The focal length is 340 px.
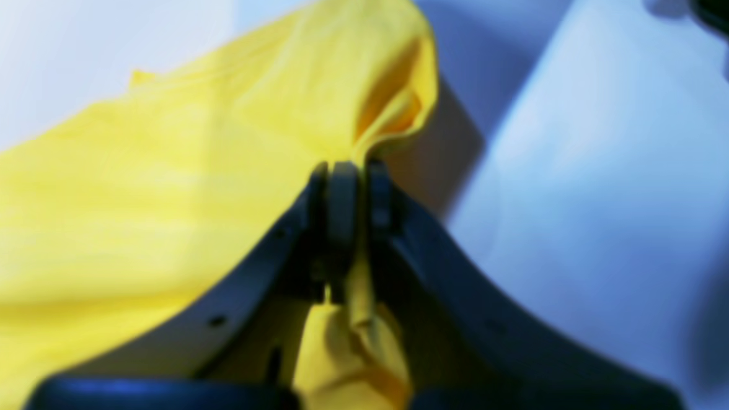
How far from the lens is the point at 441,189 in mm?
160

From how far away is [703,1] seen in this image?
139mm

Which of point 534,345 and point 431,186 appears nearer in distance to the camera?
point 534,345

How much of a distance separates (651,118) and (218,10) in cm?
22.9

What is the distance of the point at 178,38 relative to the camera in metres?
0.20

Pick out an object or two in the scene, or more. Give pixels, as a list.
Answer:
- t-shirt (111, 197)

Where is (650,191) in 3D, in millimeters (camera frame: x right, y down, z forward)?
(115, -6, 139)

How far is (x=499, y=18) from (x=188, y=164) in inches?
6.43

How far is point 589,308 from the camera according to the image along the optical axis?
141mm

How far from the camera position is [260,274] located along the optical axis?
0.07 m

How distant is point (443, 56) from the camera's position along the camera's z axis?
0.543 ft

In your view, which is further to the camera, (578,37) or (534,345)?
(578,37)

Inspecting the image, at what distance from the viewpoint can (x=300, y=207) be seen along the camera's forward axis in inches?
3.57

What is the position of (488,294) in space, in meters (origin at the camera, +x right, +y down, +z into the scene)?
(0.023, 0.017, 0.065)

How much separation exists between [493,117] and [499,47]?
34mm

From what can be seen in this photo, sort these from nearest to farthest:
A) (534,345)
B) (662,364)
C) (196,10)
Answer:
(534,345)
(662,364)
(196,10)

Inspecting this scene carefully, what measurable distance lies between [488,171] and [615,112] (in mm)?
56

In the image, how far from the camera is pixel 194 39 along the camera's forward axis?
0.20 meters
